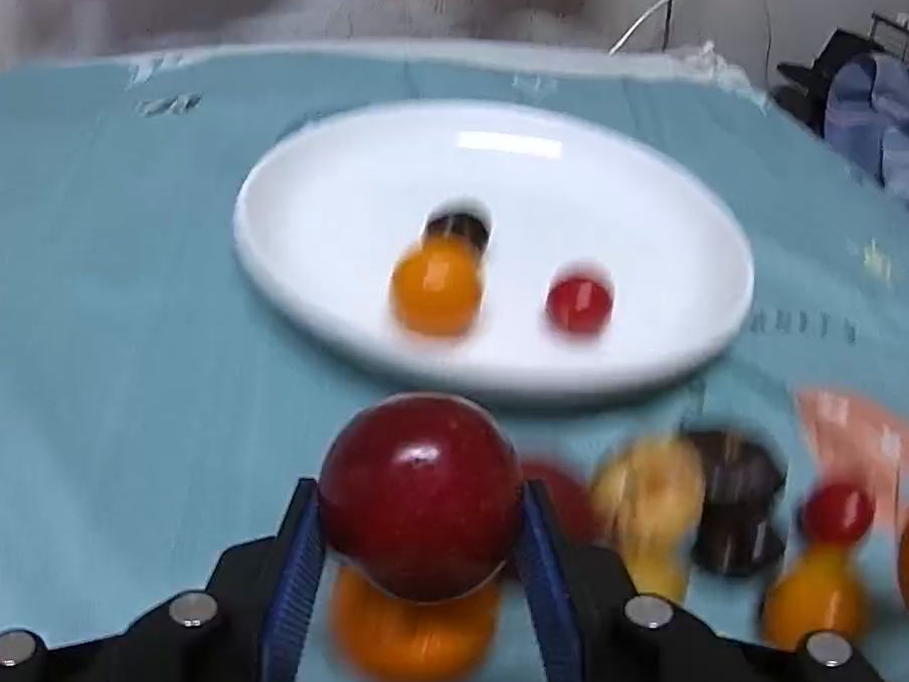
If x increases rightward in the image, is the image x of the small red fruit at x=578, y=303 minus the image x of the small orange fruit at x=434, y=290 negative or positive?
Positive
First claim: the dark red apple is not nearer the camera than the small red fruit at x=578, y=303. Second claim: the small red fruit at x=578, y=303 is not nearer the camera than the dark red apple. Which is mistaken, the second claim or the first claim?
The first claim
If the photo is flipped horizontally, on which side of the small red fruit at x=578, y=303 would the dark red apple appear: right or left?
Right
